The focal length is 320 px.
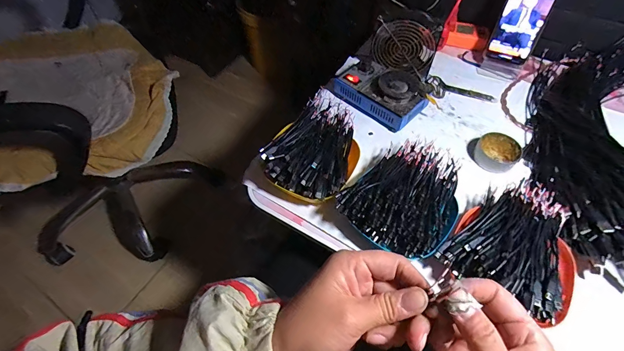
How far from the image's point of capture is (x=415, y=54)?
0.599m

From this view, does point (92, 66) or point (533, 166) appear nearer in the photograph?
point (533, 166)

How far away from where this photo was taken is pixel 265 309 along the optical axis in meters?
0.243

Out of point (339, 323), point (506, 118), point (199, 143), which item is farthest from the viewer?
point (199, 143)

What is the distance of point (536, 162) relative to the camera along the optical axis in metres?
0.506

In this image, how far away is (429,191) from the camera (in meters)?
0.437

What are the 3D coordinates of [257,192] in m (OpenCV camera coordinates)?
(-0.084, 0.027, 0.496)

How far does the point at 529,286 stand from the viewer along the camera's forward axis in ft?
1.136

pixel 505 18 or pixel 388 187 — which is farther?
pixel 505 18

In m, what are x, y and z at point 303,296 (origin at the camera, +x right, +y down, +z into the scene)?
(-0.006, 0.090, 0.238)

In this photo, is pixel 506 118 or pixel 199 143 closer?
pixel 506 118

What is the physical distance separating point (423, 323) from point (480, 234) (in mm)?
215

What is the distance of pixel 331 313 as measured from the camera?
22.4 centimetres

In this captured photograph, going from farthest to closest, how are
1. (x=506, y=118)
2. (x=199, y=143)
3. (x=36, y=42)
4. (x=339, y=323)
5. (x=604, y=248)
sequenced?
(x=199, y=143), (x=36, y=42), (x=506, y=118), (x=604, y=248), (x=339, y=323)

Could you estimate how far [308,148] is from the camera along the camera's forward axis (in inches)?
18.81

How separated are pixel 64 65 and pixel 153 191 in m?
0.421

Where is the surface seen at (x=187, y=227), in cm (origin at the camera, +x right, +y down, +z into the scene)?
(-38.4, 15.9, 98.5)

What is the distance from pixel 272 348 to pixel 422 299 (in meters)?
0.111

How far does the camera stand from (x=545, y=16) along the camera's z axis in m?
0.564

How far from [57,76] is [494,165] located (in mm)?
1006

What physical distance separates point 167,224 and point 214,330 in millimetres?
871

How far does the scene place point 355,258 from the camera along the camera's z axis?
24.2 centimetres

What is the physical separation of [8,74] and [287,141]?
70.5 cm
